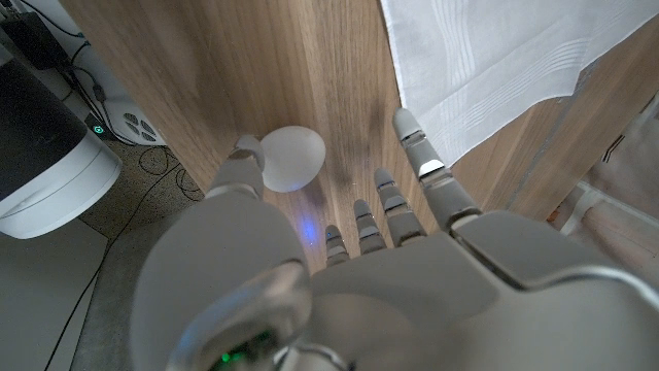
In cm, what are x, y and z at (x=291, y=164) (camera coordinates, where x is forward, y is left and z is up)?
(16.9, 2.4, 1.8)

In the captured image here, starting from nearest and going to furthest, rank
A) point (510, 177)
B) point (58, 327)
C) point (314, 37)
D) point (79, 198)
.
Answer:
point (314, 37) < point (79, 198) < point (510, 177) < point (58, 327)

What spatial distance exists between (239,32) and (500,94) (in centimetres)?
27.3

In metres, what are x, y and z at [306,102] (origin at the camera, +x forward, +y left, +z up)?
(0.177, 0.014, 0.063)

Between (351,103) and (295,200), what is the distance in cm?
10.4

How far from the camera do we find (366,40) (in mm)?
165

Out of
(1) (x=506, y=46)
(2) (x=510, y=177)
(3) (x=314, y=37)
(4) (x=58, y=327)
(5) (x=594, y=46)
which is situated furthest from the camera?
(4) (x=58, y=327)

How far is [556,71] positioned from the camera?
0.266m

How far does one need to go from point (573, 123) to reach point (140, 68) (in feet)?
1.808

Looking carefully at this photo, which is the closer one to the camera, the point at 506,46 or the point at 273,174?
the point at 273,174

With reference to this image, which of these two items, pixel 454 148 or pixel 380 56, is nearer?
pixel 380 56

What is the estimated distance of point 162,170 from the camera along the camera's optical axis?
1.033 m

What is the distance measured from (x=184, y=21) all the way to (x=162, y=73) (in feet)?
0.100

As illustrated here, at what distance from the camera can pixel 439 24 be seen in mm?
175

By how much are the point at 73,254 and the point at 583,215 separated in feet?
5.834

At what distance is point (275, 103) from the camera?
16.8 centimetres

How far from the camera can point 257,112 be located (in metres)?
0.168

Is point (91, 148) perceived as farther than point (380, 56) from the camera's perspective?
Yes

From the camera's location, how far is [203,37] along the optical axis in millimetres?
130

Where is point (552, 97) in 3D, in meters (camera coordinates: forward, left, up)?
(0.296, -0.295, 0.111)

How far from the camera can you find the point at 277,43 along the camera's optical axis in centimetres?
14.6

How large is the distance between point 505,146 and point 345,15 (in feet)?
1.014

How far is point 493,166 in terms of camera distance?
35.2 centimetres
